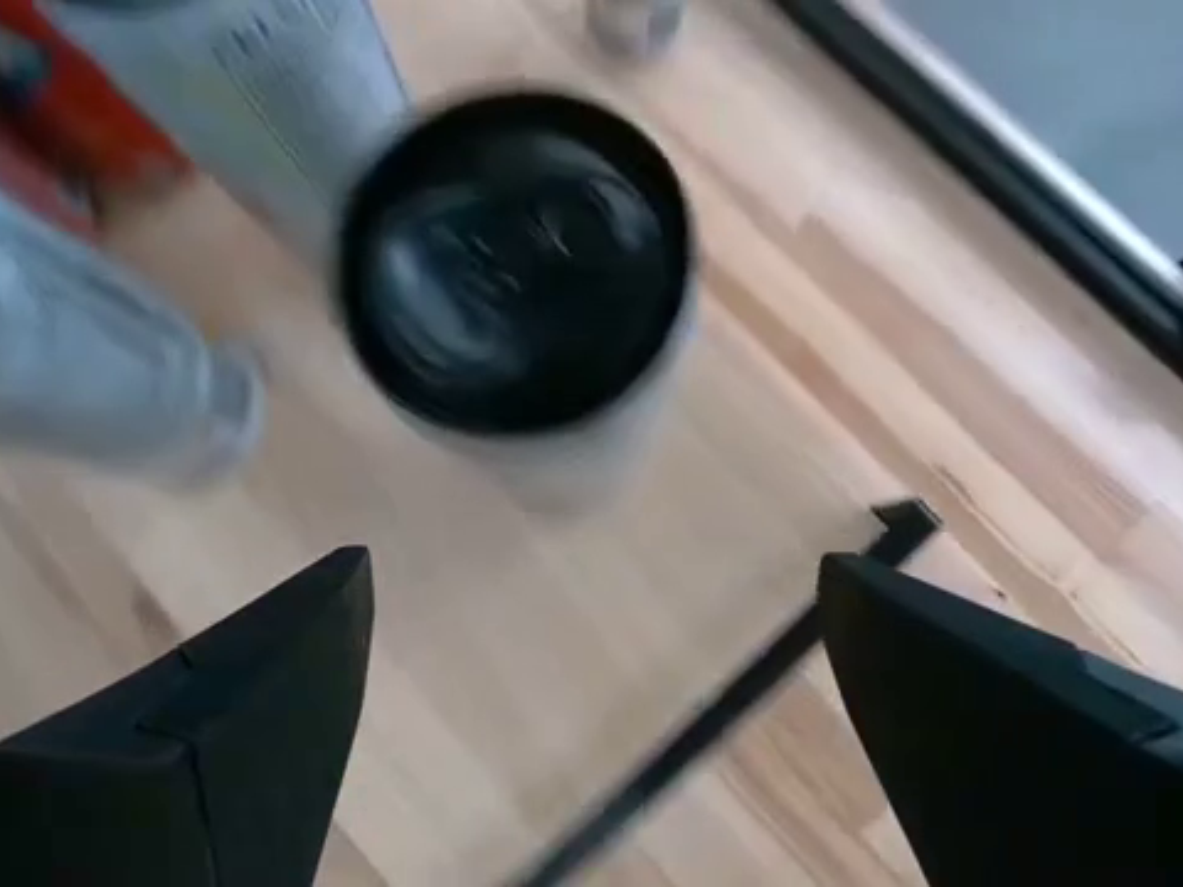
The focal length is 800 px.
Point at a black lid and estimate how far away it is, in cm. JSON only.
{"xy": [516, 220], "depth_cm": 11.9}
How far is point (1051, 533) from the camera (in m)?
0.393
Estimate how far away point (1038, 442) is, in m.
0.400
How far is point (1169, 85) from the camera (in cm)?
130.0
